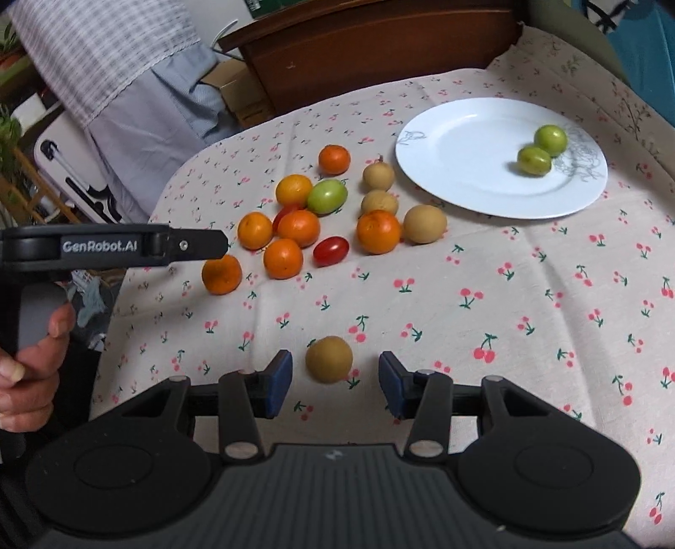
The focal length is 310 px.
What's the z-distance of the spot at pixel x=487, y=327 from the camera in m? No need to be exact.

0.17

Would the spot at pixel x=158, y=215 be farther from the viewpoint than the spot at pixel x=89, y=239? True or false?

true

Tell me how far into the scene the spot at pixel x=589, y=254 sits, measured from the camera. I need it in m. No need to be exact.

0.17

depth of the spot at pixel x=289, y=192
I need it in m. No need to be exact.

0.27

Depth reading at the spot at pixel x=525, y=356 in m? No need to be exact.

0.15

